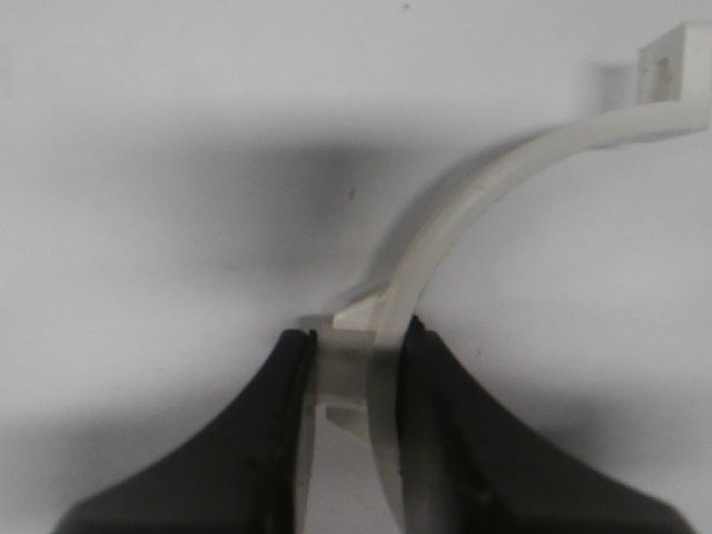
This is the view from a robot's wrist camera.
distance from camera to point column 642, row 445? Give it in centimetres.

15.2 cm.

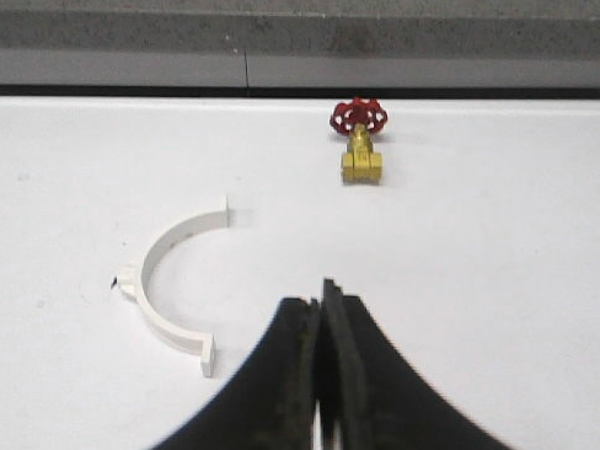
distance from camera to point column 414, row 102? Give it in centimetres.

59.3 cm.

